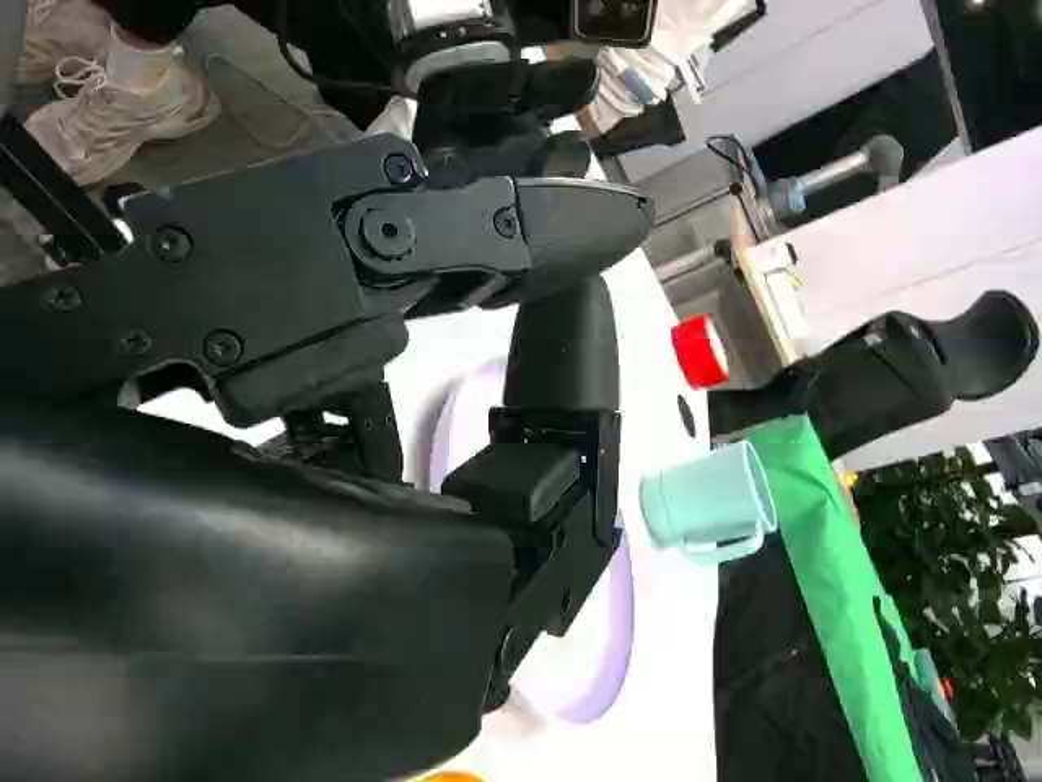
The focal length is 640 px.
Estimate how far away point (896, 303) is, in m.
1.942
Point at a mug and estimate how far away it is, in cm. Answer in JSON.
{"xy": [709, 497], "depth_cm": 52.2}
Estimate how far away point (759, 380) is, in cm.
184.6
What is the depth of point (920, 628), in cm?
351.5
